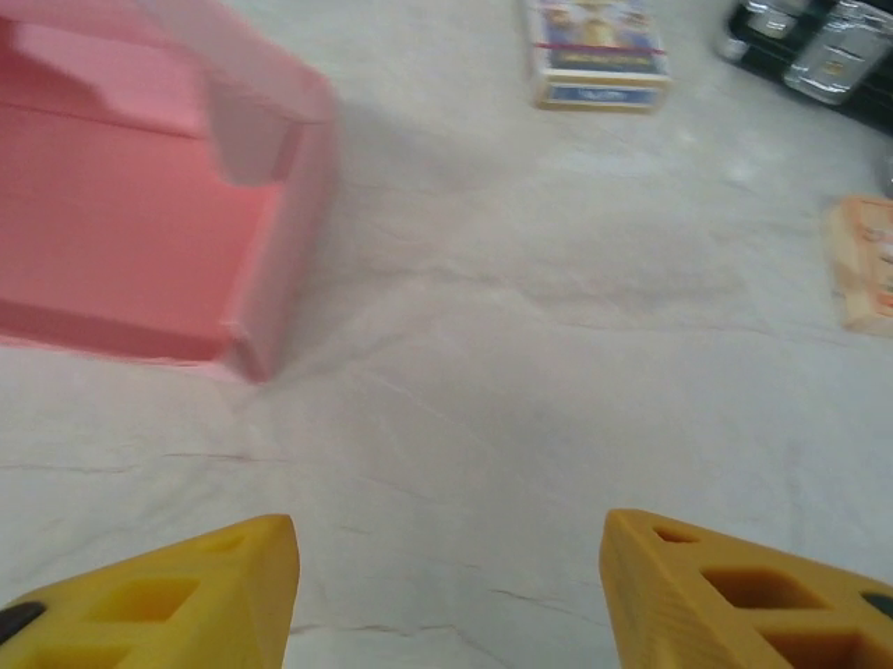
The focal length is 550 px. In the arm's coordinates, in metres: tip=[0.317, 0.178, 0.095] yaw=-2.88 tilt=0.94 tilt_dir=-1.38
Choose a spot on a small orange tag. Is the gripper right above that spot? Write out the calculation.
Small orange tag: at (868, 266)
Where the gripper would land: (420, 575)
Offset right in the image ≈ 0.175 m
Offset up in the image ≈ 0.112 m
Image right, in the arm's axes = (cos(yaw), sin(yaw)) = (cos(-2.88), sin(-2.88)) = (-0.966, -0.259)
Image up, in the arm's axes = (-sin(yaw), cos(yaw)) = (0.259, -0.966)
Move = offset right × image right + offset up × image up = 0.175 × (-0.966, -0.259) + 0.112 × (0.259, -0.966) = (-0.140, -0.154) m
Goal = tip + move = (0.317, 0.178) + (-0.140, -0.154) = (0.177, 0.024) m
Length of the move = √((-0.140)² + (-0.154)²) = 0.208 m
Lined up (within 0.02 m)? 0.208 ≥ 0.02, so no
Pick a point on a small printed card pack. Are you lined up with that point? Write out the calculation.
Small printed card pack: at (600, 53)
Where the gripper would land: (420, 575)
Offset right in the image ≈ 0.078 m
Offset up in the image ≈ 0.216 m
Image right, in the arm's axes = (cos(yaw), sin(yaw)) = (cos(-2.88), sin(-2.88)) = (-0.966, -0.259)
Image up, in the arm's axes = (-sin(yaw), cos(yaw)) = (0.259, -0.966)
Move = offset right × image right + offset up × image up = 0.078 × (-0.966, -0.259) + 0.216 × (0.259, -0.966) = (-0.019, -0.229) m
Goal = tip + move = (0.317, 0.178) + (-0.019, -0.229) = (0.298, -0.051) m
Length of the move = √((-0.019)² + (-0.229)²) = 0.230 m
Lined up (within 0.02 m)? 0.230 ≥ 0.02, so no
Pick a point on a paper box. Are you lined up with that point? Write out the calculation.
Paper box: at (127, 237)
Where the gripper would land: (420, 575)
Offset right in the image ≈ -0.114 m
Offset up in the image ≈ 0.117 m
Image right, in the arm's axes = (cos(yaw), sin(yaw)) = (cos(-2.88), sin(-2.88)) = (-0.966, -0.259)
Image up, in the arm's axes = (-sin(yaw), cos(yaw)) = (0.259, -0.966)
Move = offset right × image right + offset up × image up = -0.114 × (-0.966, -0.259) + 0.117 × (0.259, -0.966) = (0.140, -0.083) m
Goal = tip + move = (0.317, 0.178) + (0.140, -0.083) = (0.457, 0.095) m
Length of the move = √(0.140² + (-0.083)²) = 0.163 m
Lined up (within 0.02 m)? 0.163 ≥ 0.02, so no
